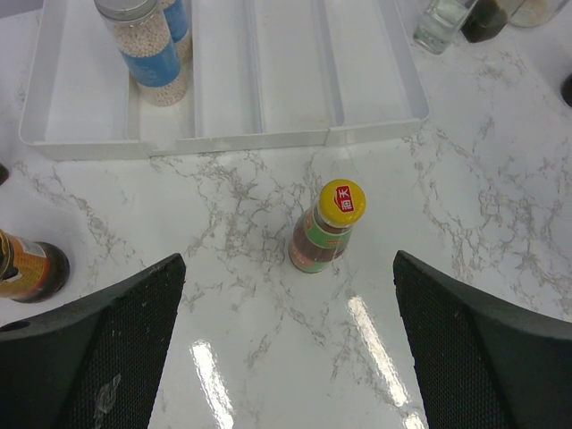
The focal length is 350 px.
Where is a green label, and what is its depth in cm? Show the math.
Pixel: (326, 240)
Opposite edges: (304, 221), (346, 243)
Apparent span = sqrt((346 - 304)^2 + (243 - 221)^2) = 47 px
Physical span ≈ 4.0 cm
Depth = focal length * physical span / apparent span = 350 * 4.0 / 47 = 29.8 cm
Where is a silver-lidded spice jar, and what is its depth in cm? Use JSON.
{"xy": [136, 22], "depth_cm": 33.3}
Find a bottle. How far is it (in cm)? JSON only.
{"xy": [489, 17], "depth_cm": 49.4}
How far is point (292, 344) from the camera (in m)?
0.391
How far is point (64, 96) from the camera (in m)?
0.455
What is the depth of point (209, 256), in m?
0.412
